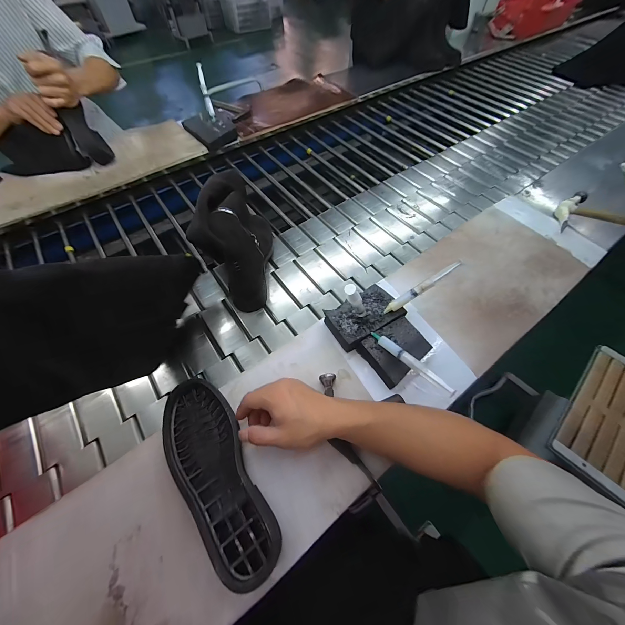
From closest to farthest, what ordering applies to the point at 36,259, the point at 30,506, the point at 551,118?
1. the point at 30,506
2. the point at 36,259
3. the point at 551,118

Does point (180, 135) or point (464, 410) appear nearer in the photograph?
point (180, 135)

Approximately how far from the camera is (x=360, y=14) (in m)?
1.25

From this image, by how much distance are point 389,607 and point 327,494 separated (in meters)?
0.23

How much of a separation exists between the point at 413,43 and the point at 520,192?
3.216 feet

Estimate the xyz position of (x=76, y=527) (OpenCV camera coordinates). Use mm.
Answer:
(-307, 280, 350)

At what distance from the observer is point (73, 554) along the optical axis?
1.103ft

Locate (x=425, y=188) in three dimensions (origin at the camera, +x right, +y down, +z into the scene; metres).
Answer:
(0.339, -0.372, 0.808)

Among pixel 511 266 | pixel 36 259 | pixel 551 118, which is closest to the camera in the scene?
pixel 511 266

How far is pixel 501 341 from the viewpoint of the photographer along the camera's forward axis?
1.629ft

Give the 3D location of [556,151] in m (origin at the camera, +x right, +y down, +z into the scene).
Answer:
(0.833, -0.549, 0.918)

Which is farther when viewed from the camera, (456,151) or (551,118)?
(551,118)

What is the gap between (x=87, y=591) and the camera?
32.0 centimetres

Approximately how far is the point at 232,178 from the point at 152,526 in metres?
0.59

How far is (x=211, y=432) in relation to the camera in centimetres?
40.9

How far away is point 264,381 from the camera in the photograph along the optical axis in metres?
0.45

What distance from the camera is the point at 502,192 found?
78.0 centimetres

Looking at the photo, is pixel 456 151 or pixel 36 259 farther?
pixel 456 151

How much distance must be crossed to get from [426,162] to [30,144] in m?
1.19

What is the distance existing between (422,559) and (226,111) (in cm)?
129.8

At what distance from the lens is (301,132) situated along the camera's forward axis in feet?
3.25

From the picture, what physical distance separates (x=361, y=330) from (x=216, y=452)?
294mm

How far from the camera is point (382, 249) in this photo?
2.231 ft
